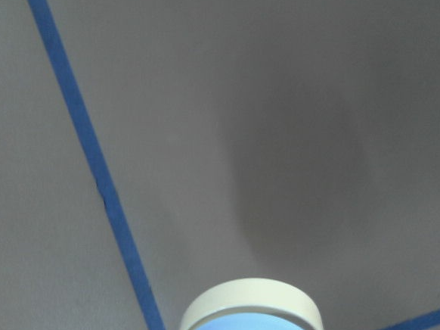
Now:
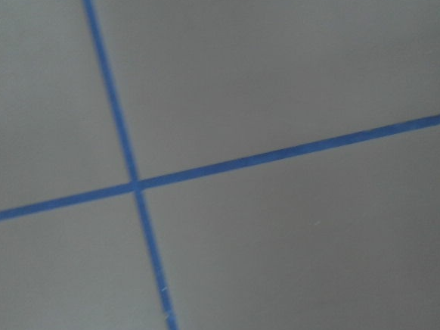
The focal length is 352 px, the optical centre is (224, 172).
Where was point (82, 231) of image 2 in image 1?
out of view
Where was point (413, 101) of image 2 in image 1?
out of view
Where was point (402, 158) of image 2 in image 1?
out of view
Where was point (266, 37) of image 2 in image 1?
out of view
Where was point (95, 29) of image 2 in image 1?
out of view
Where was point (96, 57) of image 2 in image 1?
out of view
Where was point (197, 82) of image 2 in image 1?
out of view
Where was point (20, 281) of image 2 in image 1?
out of view
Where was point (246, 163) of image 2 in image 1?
out of view
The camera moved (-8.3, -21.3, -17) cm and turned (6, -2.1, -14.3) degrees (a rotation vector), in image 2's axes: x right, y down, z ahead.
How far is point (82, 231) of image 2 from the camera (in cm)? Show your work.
Same point in image 1: out of view, so can't triangulate
Estimated depth ≈ 36.8 cm
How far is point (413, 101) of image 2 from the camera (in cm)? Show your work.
Same point in image 1: out of view, so can't triangulate
Estimated depth ≈ 34.2 cm
